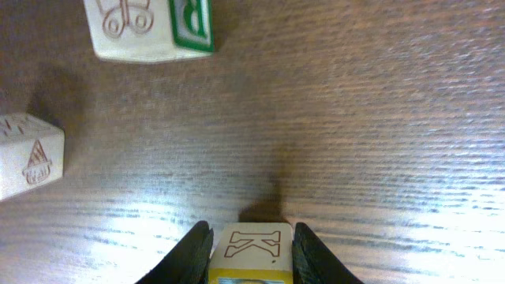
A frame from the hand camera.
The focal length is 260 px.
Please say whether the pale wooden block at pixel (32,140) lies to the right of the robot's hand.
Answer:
no
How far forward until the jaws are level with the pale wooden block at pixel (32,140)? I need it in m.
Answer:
0.040
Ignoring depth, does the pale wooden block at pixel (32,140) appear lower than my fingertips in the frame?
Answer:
no
